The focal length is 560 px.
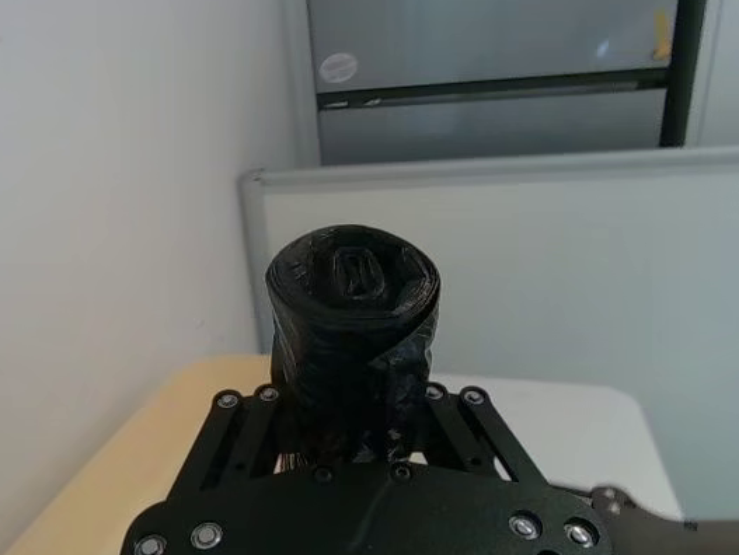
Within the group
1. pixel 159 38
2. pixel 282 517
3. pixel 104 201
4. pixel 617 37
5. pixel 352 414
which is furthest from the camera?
pixel 617 37

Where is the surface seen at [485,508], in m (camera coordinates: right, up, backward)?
(0.022, -0.044, -0.105)

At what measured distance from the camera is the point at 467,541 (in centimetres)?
9.8

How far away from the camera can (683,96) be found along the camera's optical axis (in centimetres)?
93.4

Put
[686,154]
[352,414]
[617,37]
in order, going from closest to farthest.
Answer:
[352,414], [686,154], [617,37]

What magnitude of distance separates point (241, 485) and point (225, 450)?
0.03m

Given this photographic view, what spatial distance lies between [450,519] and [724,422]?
888 mm

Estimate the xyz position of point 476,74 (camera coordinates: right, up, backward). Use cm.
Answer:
(18.8, 35.9, -100.8)

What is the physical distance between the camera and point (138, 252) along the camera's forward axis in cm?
56.9

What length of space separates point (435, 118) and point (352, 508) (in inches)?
39.67

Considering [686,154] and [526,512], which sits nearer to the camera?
[526,512]

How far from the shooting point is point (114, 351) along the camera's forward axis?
530mm

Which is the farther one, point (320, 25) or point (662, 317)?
point (320, 25)

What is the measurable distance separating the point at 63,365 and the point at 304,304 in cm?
42.3

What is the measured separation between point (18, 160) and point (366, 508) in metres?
0.43

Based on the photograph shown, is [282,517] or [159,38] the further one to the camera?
[159,38]

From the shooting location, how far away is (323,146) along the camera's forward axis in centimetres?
109.3

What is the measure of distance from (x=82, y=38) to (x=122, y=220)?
167 mm

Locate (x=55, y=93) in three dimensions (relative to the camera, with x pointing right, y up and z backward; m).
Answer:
(-0.263, 0.154, -0.453)

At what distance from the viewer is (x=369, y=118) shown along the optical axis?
3.483 ft

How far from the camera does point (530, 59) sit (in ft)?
3.23

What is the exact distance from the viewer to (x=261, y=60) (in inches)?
34.86

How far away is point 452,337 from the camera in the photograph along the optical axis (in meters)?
0.83
